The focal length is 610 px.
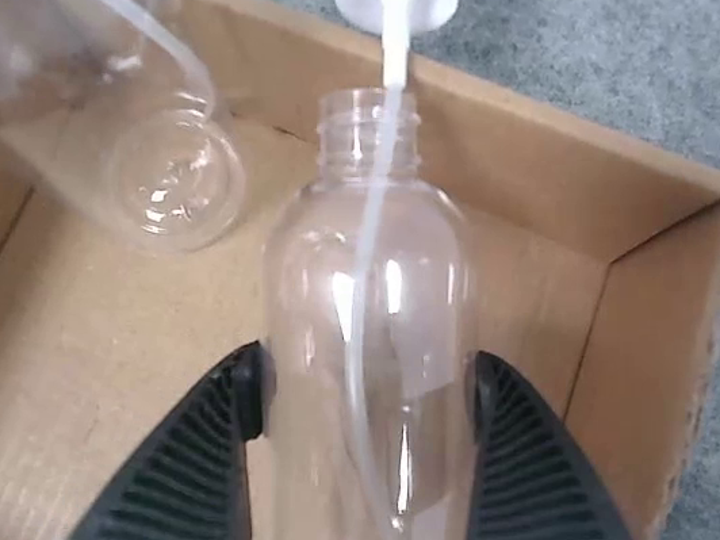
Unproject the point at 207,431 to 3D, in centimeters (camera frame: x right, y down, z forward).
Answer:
(-2.6, 2.8, 10.8)

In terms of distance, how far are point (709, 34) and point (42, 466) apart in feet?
0.95

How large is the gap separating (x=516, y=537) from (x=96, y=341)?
163 millimetres

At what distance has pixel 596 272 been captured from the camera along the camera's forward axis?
8.28 inches

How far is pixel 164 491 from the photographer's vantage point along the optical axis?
94 millimetres

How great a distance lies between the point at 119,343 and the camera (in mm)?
206

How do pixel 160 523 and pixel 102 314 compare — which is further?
pixel 102 314

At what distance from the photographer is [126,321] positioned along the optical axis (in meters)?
0.21

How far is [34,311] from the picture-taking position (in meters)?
0.21

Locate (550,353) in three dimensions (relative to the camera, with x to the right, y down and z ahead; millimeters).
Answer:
(65, 29, 204)

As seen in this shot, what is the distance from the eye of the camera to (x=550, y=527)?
0.282ft

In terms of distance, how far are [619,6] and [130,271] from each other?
215 mm

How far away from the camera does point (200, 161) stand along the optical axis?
0.714ft

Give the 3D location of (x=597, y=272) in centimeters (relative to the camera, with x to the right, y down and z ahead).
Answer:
(8.3, 0.1, 21.0)

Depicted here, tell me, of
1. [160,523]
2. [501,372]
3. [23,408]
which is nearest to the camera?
[160,523]

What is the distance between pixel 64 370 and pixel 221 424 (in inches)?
4.61

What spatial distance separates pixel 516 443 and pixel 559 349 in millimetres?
107

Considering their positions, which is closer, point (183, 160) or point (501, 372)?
point (501, 372)

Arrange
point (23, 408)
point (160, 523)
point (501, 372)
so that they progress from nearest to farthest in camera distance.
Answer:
point (160, 523) → point (501, 372) → point (23, 408)

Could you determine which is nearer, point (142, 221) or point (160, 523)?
point (160, 523)

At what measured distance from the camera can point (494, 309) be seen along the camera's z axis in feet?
0.68

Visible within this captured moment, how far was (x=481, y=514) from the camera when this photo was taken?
91 millimetres
